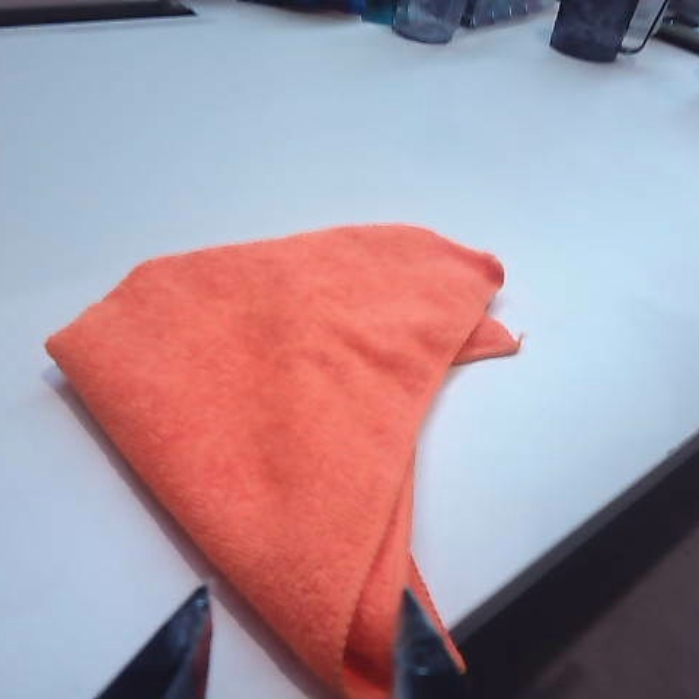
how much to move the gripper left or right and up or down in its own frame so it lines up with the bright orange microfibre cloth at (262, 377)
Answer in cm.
3.3 centimeters to the left, 5.4 centimeters down.
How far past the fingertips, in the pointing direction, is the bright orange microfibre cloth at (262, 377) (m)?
0.154 meters.
